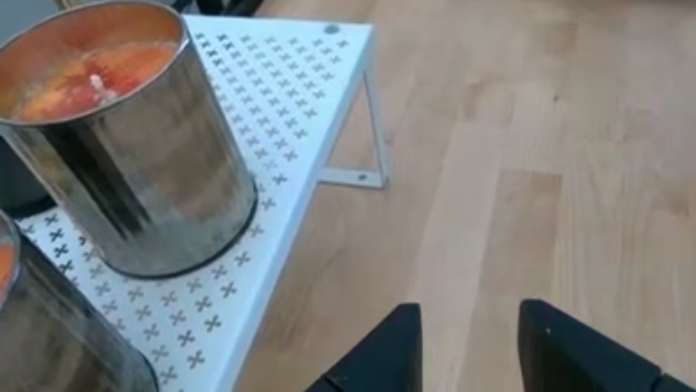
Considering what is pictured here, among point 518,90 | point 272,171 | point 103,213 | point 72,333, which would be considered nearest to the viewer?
point 72,333

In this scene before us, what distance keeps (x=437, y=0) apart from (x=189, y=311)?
1.639ft

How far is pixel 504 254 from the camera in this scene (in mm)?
403

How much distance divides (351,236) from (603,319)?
18.6 cm

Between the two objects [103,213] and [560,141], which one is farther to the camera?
[560,141]

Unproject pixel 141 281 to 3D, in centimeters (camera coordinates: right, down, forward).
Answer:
(-8.8, 3.7, 26.0)

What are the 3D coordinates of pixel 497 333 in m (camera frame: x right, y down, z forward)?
(0.096, 0.089, 0.364)

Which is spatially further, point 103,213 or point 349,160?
point 349,160

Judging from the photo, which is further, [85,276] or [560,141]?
[560,141]

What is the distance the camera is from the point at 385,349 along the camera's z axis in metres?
0.08

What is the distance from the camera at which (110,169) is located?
8.44 inches

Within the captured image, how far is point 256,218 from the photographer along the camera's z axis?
27.4 centimetres

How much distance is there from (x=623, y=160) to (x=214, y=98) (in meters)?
0.34

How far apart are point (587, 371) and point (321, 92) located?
0.28m

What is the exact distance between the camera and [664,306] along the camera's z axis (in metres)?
0.36

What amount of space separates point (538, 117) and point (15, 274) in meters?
0.43

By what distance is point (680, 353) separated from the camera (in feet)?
1.09

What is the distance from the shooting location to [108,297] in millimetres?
256

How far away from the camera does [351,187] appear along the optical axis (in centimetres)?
46.9

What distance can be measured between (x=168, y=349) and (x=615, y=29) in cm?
52.1

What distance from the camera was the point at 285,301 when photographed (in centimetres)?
40.7

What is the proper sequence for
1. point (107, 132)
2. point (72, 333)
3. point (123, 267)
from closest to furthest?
1. point (72, 333)
2. point (107, 132)
3. point (123, 267)

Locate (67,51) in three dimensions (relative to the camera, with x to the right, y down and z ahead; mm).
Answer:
(-111, -57, 247)
